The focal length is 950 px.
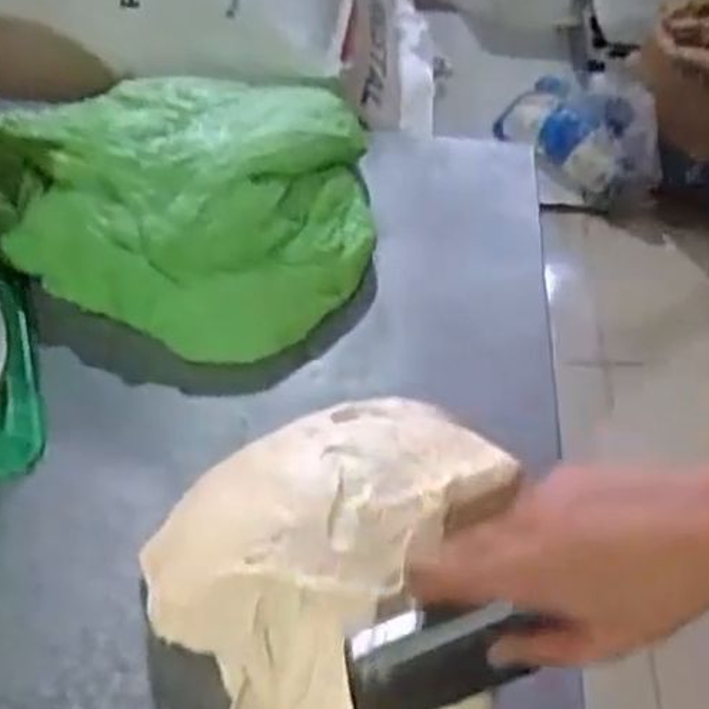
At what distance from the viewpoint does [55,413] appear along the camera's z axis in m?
0.62

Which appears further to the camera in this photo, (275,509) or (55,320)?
(55,320)

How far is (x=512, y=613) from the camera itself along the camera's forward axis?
0.40 meters

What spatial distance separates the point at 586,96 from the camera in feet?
6.13

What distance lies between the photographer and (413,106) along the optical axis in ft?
3.59

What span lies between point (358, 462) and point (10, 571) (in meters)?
0.21

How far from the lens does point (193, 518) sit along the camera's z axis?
537 mm

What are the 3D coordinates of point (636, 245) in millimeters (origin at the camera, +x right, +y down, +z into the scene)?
(554, -213, 1894)

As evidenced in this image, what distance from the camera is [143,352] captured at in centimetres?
65.0

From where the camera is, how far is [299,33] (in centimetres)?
79.7

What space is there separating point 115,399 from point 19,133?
0.658ft

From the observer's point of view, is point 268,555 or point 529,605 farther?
point 268,555

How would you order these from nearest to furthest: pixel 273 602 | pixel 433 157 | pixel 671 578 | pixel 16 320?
pixel 671 578 < pixel 273 602 < pixel 16 320 < pixel 433 157

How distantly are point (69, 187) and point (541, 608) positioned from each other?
441 mm

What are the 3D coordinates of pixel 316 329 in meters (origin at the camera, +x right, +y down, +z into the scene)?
(-0.027, -0.017, 0.678)

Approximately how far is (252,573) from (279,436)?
0.10m

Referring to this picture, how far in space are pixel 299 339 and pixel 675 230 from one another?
145.9 centimetres

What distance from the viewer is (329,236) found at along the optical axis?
67.5 centimetres

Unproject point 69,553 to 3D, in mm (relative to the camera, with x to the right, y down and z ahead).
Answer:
(-171, 120, 564)

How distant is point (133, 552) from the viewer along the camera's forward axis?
0.57 meters

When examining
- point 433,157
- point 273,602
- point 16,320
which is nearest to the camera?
point 273,602

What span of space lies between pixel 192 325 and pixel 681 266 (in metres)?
1.37
